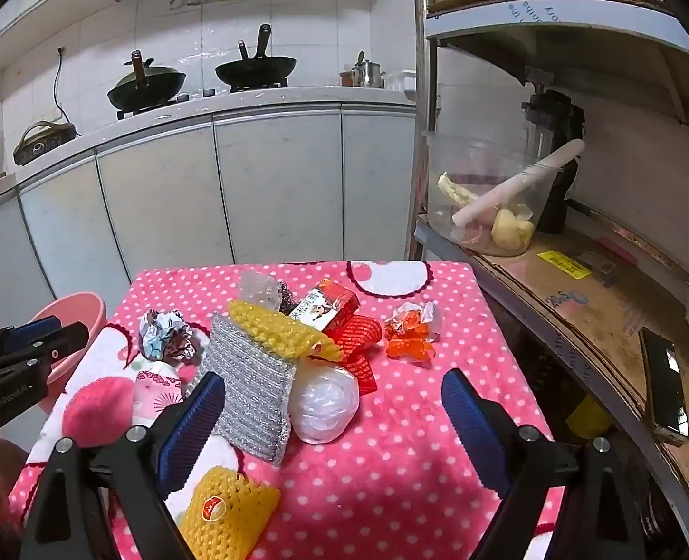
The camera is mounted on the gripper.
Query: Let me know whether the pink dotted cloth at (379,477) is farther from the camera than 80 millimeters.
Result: Yes
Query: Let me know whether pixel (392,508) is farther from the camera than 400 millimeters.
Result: No
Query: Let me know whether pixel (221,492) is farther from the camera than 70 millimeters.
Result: Yes
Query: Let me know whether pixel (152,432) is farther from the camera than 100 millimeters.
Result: No
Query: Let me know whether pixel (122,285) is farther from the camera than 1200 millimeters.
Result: No
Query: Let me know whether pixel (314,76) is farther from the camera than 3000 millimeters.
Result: No
